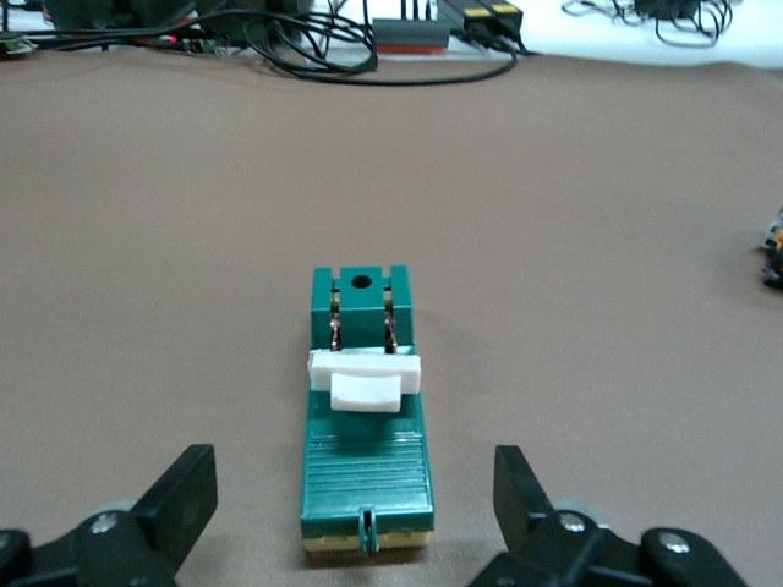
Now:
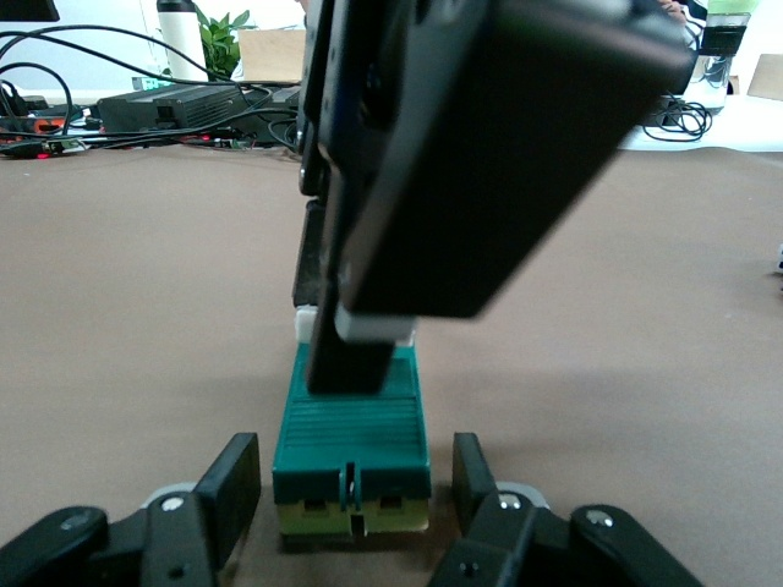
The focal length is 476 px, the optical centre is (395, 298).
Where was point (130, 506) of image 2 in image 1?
hidden
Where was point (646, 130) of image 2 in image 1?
[658, 28]
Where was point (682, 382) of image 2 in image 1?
[656, 383]
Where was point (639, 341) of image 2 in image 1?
[622, 335]
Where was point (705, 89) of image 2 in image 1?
out of view
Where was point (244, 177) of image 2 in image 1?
[222, 101]
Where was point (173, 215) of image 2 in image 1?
[152, 159]
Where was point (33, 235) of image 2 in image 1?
[5, 186]
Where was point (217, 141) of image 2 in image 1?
[185, 42]
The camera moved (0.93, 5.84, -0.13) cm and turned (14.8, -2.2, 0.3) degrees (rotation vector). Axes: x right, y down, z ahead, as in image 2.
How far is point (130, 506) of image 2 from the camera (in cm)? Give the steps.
In image 1: hidden, so can't triangulate
Depth by eye ≈ 15.0 cm
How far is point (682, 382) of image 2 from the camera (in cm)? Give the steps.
In image 1: (656, 383)
Lens distortion: small
Without the rotation = (656, 383) rotated by (-14.8, 2.2, -0.3) degrees = (705, 521)
Parallax in y = 521 - 382 = 139 px
Pixels from centre = 521 - 298 = 223 px
Depth = (focal length × move down - pixels from centre × move ahead) / parallax = (476 × 5.84 - 223 × (-0.13)) / 139 = (2779.84 - (-28.99)) / 139 = 2808.83 / 139 = 20.2 cm
